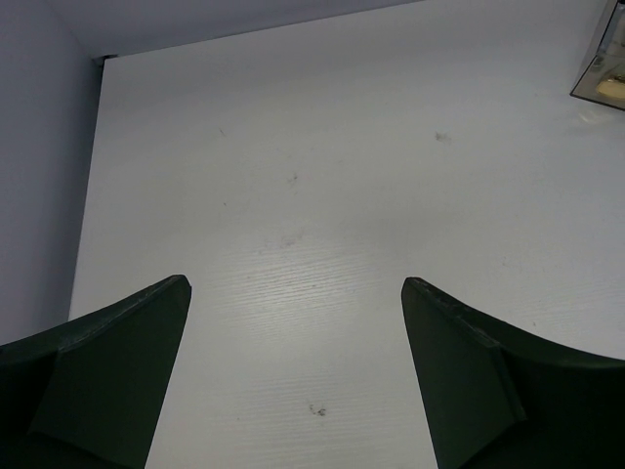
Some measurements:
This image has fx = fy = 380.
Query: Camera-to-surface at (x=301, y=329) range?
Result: 41.1 cm.
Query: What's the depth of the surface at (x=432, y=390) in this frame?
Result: 11.6 cm.
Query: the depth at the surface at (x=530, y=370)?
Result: 6.4 cm.
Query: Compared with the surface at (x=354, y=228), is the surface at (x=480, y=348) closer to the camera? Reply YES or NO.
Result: YES.
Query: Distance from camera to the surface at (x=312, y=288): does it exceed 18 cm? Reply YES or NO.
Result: YES.
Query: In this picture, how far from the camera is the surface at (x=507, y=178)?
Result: 44.9 cm.
